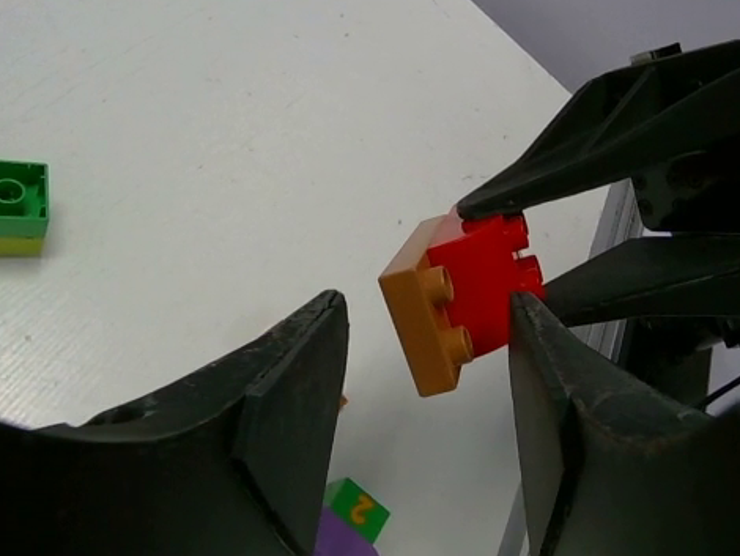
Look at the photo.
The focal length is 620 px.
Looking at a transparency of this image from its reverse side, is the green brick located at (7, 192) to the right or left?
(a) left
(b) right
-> (b)
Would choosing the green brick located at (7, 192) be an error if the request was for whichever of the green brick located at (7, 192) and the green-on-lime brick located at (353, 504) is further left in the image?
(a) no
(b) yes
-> (a)
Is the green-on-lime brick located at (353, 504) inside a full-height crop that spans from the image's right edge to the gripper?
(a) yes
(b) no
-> (b)
